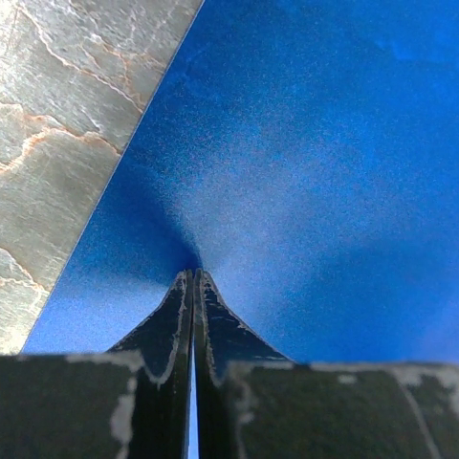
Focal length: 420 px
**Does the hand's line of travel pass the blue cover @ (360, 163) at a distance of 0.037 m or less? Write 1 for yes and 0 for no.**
0

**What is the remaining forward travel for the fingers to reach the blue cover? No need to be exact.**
0.03 m

